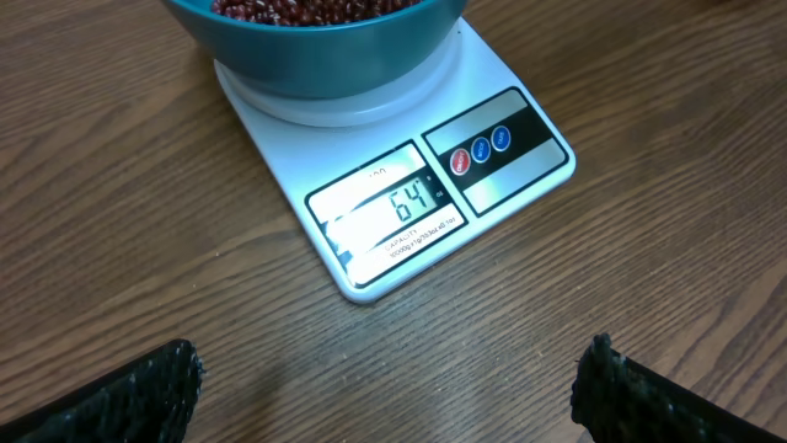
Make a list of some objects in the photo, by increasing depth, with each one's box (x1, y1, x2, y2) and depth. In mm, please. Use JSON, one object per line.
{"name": "teal bowl", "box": [162, 0, 467, 98], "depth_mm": 160}
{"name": "white digital kitchen scale", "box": [215, 18, 575, 303], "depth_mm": 210}

